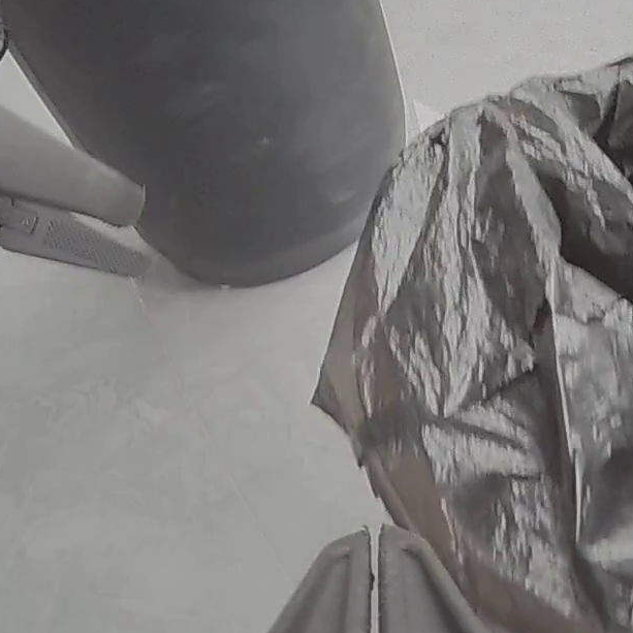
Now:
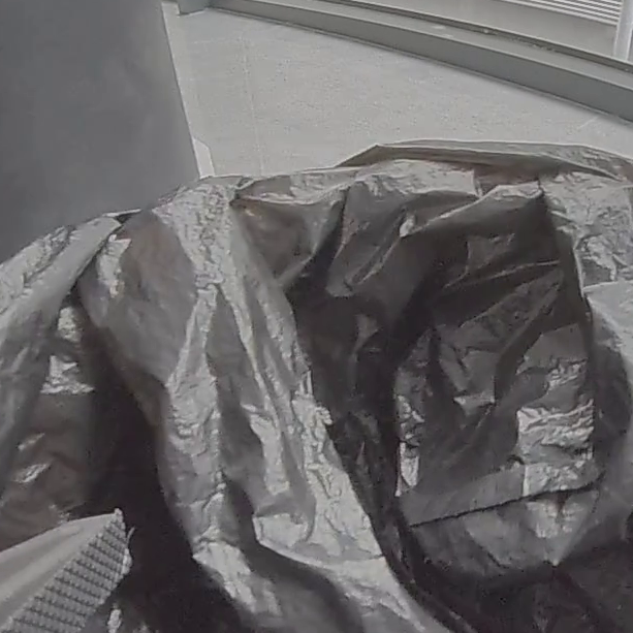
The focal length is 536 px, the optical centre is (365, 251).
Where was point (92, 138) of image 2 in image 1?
[339, 58]
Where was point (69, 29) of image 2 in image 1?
out of view
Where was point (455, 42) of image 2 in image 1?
out of view
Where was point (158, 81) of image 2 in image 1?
[374, 5]
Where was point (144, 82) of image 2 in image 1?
[367, 8]
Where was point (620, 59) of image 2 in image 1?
out of view
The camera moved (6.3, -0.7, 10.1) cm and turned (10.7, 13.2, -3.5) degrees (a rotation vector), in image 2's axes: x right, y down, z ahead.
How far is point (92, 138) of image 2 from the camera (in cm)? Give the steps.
Match in image 1: (339, 58)
Lens distortion: too large to triangulate
Depth by eye: about 30.9 cm
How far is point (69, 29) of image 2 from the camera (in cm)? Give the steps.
Match in image 1: out of view, so can't triangulate
Depth by eye: about 27.2 cm
